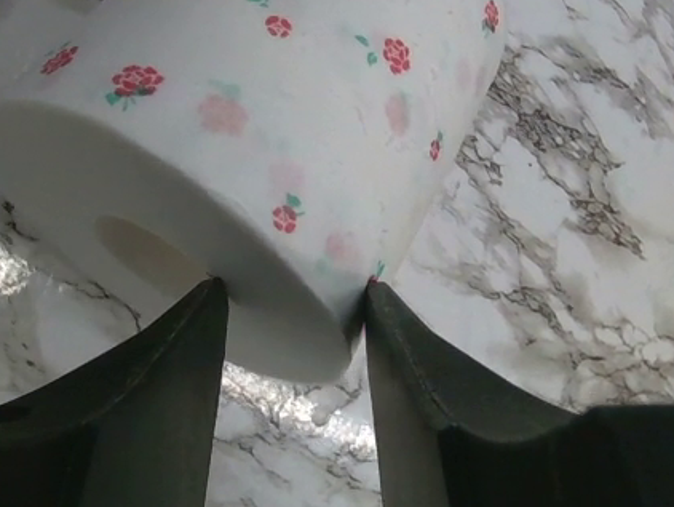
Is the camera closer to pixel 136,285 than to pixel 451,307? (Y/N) Y
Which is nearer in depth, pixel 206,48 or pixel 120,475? That would be pixel 120,475.
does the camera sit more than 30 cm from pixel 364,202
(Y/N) N
